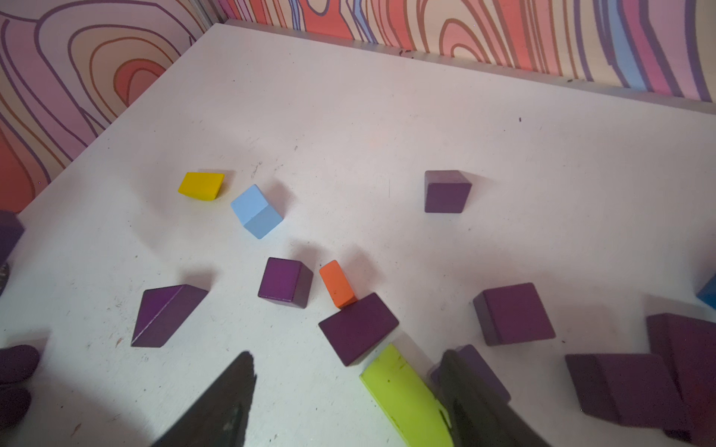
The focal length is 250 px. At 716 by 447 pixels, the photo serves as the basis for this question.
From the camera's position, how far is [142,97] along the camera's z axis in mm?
416

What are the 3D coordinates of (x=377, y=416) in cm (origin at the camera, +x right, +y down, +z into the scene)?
(2.2, 12.1, 16.8)

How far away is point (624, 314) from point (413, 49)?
1.118 feet

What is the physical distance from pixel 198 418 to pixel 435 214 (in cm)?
20.1

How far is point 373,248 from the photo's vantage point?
0.218m

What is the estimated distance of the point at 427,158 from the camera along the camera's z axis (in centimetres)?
24.5

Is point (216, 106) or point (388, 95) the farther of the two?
point (216, 106)

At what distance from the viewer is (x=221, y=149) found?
0.318 m

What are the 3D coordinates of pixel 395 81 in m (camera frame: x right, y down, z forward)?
(0.060, -0.159, 0.299)

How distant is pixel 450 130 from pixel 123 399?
37.4 centimetres

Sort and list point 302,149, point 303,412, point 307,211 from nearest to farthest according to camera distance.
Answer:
point 303,412, point 307,211, point 302,149

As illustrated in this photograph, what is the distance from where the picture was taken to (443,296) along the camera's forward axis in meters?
0.190

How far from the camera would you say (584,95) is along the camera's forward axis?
23.4 centimetres

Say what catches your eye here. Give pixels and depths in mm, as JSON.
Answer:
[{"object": "purple block", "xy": [358, 328], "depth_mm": 169}]

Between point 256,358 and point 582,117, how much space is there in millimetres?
344

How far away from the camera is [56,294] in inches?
10.97

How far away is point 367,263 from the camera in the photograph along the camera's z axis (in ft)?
0.703

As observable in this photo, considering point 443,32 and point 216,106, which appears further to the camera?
point 216,106
